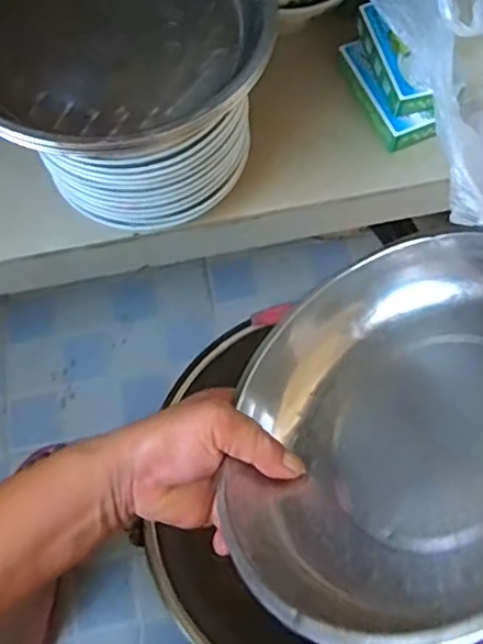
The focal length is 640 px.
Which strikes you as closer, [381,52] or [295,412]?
[295,412]

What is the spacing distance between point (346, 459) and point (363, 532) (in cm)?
4.9

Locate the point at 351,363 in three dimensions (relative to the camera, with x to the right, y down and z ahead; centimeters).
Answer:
(7.2, 2.5, 41.3)

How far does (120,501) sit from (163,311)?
571mm

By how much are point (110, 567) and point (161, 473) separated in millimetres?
524

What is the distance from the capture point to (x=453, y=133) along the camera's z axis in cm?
47.6

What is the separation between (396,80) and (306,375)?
29.6 cm

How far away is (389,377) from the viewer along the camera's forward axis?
1.306 ft

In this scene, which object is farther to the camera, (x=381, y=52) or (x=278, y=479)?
(x=381, y=52)

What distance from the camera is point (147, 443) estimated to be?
0.376m

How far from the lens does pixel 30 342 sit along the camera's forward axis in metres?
0.915

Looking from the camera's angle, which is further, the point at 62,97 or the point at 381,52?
the point at 381,52

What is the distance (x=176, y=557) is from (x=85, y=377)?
40.9cm

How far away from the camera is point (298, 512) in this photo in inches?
14.64

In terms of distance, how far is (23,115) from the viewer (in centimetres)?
41.8

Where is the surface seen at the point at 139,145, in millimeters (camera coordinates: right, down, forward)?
(-62, -109, 385)

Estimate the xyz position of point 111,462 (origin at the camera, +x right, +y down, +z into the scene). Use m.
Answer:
(-0.072, 0.077, 0.377)

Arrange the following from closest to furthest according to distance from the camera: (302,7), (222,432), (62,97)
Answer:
(222,432) → (62,97) → (302,7)

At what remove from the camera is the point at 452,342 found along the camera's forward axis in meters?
0.381

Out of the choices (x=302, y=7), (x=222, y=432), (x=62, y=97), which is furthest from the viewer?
(x=302, y=7)

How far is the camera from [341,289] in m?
0.415

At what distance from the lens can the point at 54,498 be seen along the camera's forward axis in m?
0.373

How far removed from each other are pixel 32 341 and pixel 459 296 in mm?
683
